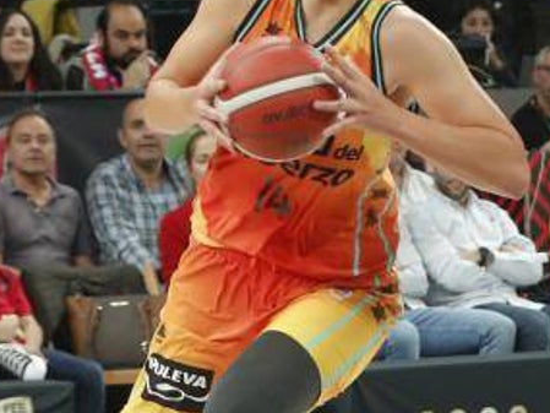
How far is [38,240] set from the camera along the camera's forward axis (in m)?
11.0

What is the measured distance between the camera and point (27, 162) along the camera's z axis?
10.9 meters

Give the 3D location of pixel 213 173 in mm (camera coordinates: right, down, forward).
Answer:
(-122, -66, 5286)

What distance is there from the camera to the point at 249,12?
17.4ft

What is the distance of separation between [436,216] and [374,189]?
19.3ft

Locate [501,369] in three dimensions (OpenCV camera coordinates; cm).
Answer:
(92, 66, 1068)

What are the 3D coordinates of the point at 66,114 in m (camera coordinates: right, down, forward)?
(-0.90, -0.40, 11.50)

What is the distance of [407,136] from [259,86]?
0.95 ft

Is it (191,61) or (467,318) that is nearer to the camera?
(191,61)

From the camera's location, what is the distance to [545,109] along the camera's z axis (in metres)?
12.7

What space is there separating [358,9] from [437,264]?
5844 millimetres

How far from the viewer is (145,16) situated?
13253 millimetres

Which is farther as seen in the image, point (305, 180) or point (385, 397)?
point (385, 397)

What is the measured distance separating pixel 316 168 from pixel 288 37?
27cm

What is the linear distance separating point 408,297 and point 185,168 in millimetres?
1101

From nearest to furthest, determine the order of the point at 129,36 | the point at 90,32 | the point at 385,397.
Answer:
the point at 385,397 → the point at 129,36 → the point at 90,32

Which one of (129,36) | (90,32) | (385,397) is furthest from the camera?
(90,32)

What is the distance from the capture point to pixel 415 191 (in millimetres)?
11163

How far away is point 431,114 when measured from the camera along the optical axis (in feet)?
17.1

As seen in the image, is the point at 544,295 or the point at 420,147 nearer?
the point at 420,147

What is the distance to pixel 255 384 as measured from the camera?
5010 mm

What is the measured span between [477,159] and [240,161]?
19.2 inches

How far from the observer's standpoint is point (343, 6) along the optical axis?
5.27m
